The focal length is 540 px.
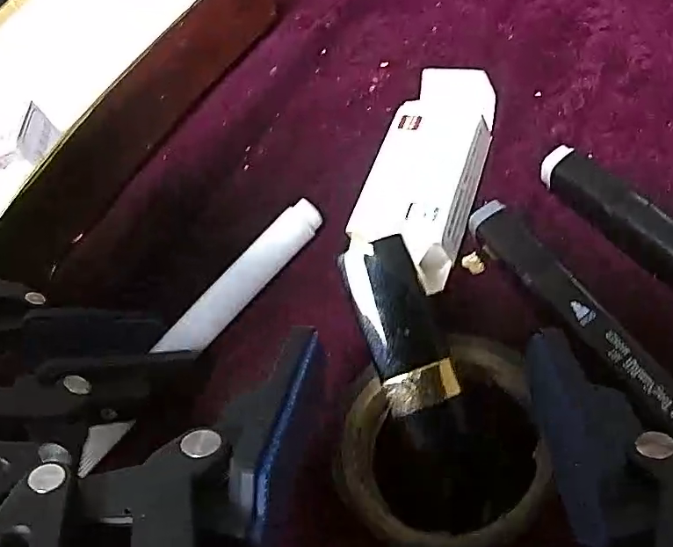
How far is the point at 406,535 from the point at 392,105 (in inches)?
6.20

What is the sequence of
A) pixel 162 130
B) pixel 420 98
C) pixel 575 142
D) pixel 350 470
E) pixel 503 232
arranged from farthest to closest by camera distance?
pixel 162 130 → pixel 420 98 → pixel 575 142 → pixel 503 232 → pixel 350 470

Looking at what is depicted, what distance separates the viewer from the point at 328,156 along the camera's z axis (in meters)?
0.204

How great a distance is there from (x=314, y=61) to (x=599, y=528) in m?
0.222

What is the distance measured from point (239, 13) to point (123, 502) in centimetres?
22.9

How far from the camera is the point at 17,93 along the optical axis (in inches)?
12.23

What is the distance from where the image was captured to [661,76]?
0.172m

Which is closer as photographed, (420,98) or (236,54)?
(420,98)

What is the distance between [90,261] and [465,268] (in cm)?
15.6

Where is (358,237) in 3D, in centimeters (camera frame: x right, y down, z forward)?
(0.7, -1.1, 16.4)

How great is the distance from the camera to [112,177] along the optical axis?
0.224 metres

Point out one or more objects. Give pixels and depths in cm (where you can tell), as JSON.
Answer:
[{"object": "black-and-gold stick", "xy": [409, 332], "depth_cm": 12.1}, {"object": "tape ring", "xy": [449, 460]}]

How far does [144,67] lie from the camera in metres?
0.210

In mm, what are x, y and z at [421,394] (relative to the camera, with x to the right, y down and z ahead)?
(18, 27, 117)

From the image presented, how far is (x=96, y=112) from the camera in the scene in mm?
201

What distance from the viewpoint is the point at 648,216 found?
13.7cm

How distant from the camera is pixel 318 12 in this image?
0.257 meters

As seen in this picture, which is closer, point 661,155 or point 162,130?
point 661,155
